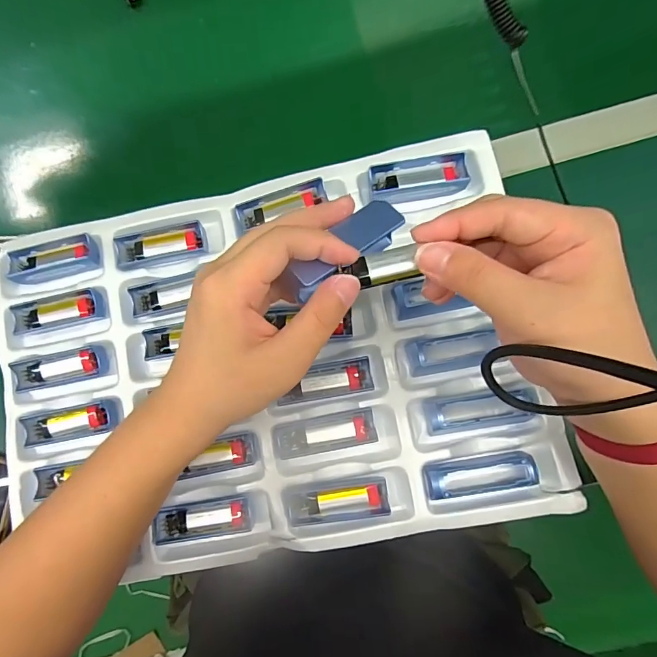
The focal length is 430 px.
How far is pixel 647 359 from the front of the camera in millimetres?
238

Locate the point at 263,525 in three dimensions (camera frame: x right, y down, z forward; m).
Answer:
(-0.055, 0.165, 0.346)

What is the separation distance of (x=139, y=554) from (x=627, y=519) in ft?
1.191

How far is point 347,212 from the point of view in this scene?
264 mm

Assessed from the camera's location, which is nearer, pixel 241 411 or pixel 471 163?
pixel 241 411

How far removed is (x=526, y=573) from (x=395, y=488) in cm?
28.9

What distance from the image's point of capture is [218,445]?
1.127 ft

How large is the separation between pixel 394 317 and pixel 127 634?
1.263m

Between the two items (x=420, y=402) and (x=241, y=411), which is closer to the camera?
(x=241, y=411)

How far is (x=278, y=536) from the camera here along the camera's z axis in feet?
1.095

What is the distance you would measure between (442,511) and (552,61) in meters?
0.467

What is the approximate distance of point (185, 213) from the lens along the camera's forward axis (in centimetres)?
38.2

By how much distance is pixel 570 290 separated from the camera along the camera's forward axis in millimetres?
220

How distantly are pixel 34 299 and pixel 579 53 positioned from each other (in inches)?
23.43

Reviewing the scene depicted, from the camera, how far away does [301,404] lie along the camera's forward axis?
0.348 meters

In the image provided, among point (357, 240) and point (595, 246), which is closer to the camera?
point (595, 246)

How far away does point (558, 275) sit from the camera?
0.226 m

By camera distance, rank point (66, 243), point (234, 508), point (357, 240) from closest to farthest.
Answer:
1. point (357, 240)
2. point (234, 508)
3. point (66, 243)

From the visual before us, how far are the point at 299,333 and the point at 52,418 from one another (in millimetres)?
265

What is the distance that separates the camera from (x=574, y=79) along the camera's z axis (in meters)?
0.494

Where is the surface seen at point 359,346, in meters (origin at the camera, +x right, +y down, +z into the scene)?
(0.024, 0.015, 0.356)

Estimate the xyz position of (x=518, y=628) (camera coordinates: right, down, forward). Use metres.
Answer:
(0.147, 0.236, 0.341)

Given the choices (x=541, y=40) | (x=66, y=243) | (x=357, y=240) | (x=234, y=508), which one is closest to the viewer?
(x=357, y=240)
